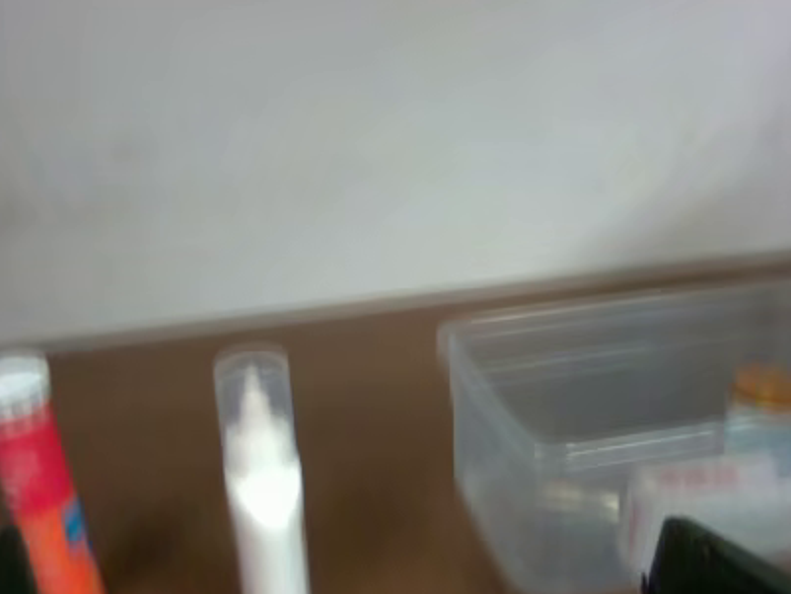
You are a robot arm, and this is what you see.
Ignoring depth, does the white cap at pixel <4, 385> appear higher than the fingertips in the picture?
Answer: Yes
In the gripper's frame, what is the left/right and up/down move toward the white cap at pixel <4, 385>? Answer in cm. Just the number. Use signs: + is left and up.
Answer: (13.9, -6.3)
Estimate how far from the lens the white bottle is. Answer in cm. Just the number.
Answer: 25.1
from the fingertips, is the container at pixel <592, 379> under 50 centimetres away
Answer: Yes
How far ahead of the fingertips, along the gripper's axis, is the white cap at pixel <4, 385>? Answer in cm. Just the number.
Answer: 15.2
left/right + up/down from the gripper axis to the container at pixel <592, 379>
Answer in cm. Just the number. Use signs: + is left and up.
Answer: (-15.4, -13.3)
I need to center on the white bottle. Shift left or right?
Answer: left
